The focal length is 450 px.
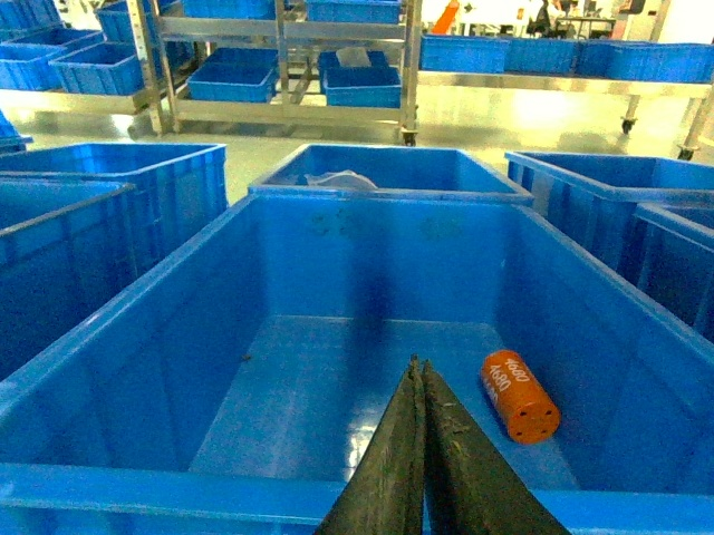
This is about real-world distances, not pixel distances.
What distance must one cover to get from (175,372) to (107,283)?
0.27 metres

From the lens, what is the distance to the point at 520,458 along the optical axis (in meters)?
0.36

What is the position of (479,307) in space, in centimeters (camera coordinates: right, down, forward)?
(14.3, 3.7, 56.2)

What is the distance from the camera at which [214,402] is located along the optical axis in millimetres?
396

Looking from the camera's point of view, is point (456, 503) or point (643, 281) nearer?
point (456, 503)

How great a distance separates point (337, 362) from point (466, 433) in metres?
0.42

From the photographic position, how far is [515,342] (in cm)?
48.7

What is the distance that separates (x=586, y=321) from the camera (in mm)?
334

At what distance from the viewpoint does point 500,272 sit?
541mm

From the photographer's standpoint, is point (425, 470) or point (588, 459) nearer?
point (425, 470)

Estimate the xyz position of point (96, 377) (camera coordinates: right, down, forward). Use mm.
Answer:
(-133, 49, 221)

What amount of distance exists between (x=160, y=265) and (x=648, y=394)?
1.043ft

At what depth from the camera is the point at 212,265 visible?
38.0 cm

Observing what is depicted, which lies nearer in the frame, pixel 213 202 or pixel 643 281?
pixel 643 281

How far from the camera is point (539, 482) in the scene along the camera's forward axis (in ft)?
1.12

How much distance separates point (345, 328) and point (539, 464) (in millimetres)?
266

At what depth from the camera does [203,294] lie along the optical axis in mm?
361

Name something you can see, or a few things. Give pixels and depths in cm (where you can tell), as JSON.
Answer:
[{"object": "large blue container", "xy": [169, 485]}, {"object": "orange cap", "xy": [519, 395], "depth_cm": 37.0}]
